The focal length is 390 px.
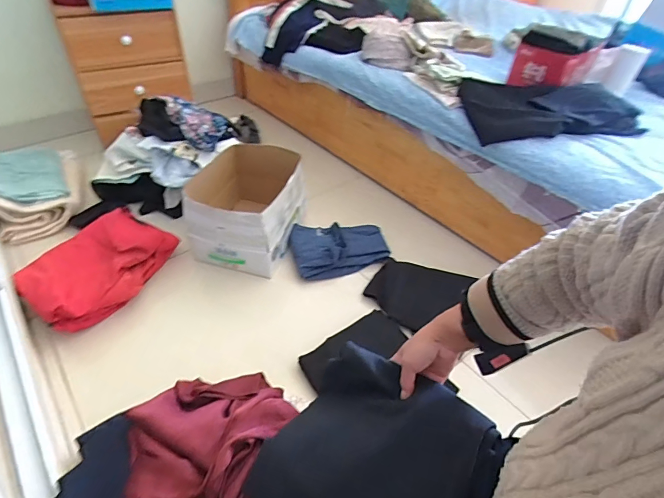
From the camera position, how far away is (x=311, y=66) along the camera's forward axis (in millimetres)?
1523

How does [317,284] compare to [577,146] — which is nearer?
[577,146]

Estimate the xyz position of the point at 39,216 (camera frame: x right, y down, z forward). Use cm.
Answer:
(-93.4, -10.3, 124.6)

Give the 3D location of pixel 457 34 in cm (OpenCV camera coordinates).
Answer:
(52.8, -90.7, 164.9)

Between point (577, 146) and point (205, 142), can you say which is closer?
point (577, 146)

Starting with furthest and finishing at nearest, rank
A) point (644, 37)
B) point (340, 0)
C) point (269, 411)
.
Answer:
point (340, 0) → point (644, 37) → point (269, 411)

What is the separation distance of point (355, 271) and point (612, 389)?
40.74 inches

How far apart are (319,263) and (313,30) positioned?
1061mm

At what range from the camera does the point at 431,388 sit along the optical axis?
55.4 centimetres

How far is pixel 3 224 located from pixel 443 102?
4.610 feet

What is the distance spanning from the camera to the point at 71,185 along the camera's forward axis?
1.328 metres

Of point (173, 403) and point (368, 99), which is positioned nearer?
point (173, 403)

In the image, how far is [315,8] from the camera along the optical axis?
161.6cm

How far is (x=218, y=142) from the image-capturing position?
1.388 meters

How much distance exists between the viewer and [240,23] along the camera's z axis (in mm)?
1671

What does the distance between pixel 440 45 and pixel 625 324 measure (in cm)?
163.7

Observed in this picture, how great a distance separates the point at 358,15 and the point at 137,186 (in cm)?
116.0

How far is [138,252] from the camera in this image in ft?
3.638

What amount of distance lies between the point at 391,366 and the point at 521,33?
1395mm

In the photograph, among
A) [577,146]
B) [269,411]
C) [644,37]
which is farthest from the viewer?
[644,37]

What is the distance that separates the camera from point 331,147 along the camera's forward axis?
177.2cm

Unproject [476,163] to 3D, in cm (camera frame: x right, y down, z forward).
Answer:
(41.7, -24.7, 112.6)

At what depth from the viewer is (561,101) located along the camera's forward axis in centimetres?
103.1
